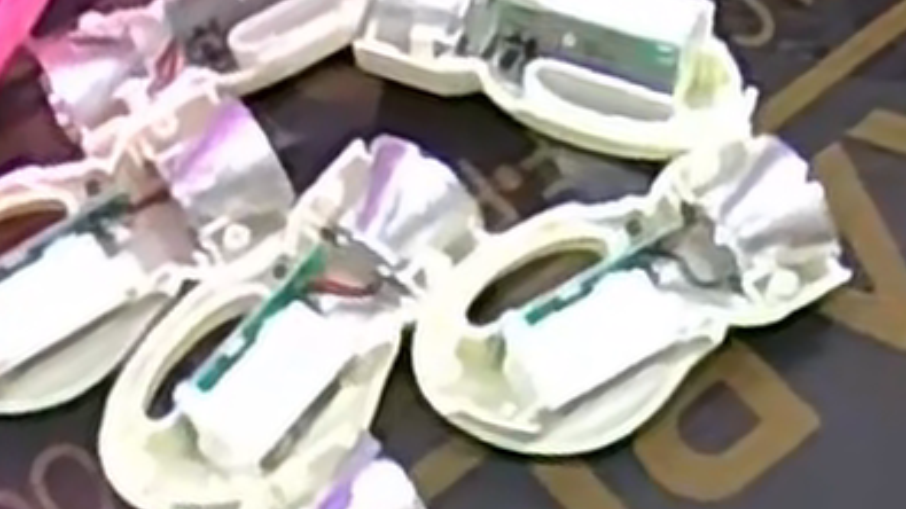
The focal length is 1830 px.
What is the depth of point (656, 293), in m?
0.28
